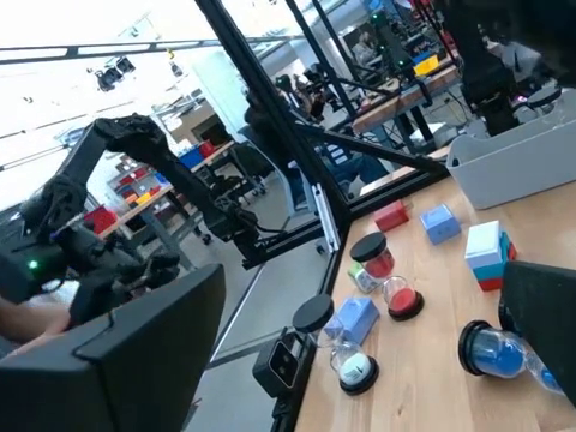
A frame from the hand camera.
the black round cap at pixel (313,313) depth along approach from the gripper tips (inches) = 9.0
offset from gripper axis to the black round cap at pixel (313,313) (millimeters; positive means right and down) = [-28, 170]
